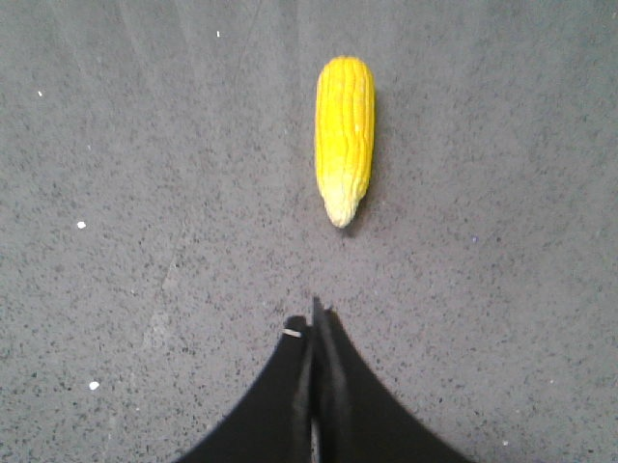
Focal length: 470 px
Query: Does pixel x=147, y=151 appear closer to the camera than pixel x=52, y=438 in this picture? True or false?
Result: False.
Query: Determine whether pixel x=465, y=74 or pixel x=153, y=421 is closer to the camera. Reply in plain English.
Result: It looks like pixel x=153, y=421 is nearer.
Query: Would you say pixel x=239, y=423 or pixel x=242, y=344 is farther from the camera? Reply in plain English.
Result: Pixel x=242, y=344 is further away.
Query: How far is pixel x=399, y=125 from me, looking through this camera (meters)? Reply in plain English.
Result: It's 0.434 m away.
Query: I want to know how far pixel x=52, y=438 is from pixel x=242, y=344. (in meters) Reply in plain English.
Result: It comes to 0.116 m.
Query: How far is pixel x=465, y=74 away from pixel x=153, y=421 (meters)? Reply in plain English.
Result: Best guess: 0.415 m.
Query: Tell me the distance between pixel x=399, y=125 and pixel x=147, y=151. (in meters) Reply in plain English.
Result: My estimate is 0.226 m.
